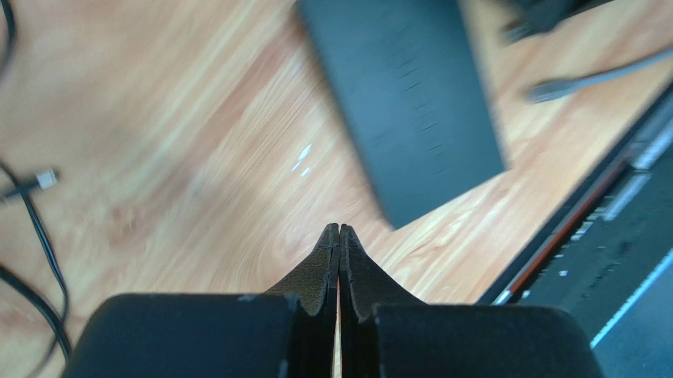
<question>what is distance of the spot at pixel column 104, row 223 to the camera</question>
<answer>8.4 inches</answer>
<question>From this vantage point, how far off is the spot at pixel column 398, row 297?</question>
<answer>3.0 inches</answer>
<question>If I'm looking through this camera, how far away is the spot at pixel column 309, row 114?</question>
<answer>9.0 inches</answer>
